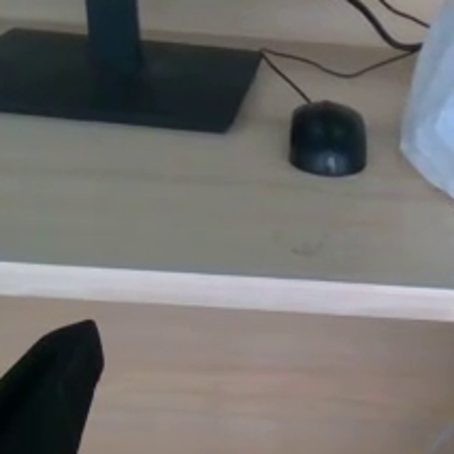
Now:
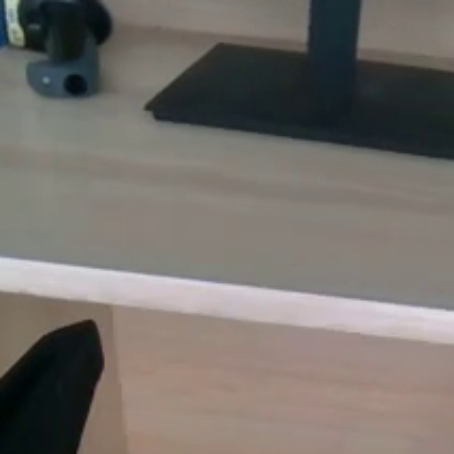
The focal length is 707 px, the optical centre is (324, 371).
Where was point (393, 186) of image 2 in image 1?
[148, 159]
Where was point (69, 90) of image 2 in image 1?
out of view
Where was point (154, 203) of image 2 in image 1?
out of view
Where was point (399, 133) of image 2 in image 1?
[170, 109]
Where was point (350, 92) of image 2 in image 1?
[134, 72]
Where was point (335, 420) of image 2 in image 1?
[201, 405]
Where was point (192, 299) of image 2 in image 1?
out of view
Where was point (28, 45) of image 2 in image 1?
out of view
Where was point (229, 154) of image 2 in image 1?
out of view
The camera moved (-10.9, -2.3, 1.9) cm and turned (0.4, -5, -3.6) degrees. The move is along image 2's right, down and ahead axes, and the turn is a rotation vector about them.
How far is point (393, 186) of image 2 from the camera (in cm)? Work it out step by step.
Same point in image 1: (148, 159)
Lens distortion: small
With the camera's turn undone = (148, 159) rotated by (-0.4, 5, 3.6) degrees = (226, 159)
Parallax in x = 226 - 393 = -167 px
Pixels from centre = 226 - 324 = -98 px
Depth = (focal length * move right - pixels from centre * move ahead) / parallax = (707 * (-10.9) - (-98) * 1.9) / (-167) = (-7706.3 - (-186.2)) / (-167) = -7520.1 / (-167) = 45.0 cm
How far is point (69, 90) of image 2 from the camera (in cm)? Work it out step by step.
Same point in image 1: out of view, so can't triangulate
Estimated depth ~ 52.4 cm
